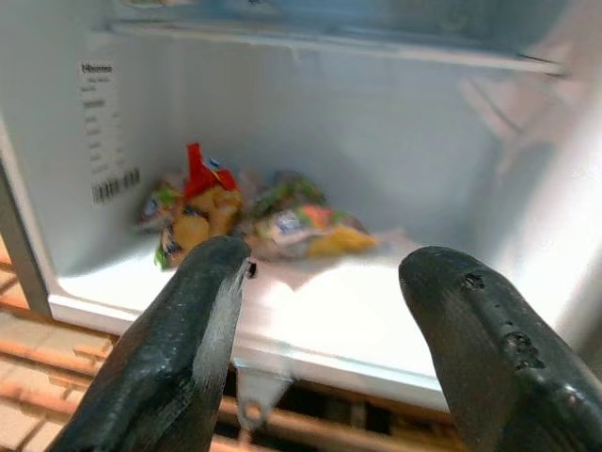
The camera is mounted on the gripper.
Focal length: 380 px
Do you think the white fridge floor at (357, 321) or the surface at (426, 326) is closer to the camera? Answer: surface at (426, 326)
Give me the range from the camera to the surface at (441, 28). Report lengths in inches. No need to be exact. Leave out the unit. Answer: 18
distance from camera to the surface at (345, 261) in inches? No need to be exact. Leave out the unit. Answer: 14
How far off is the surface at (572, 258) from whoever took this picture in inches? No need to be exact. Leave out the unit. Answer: 8
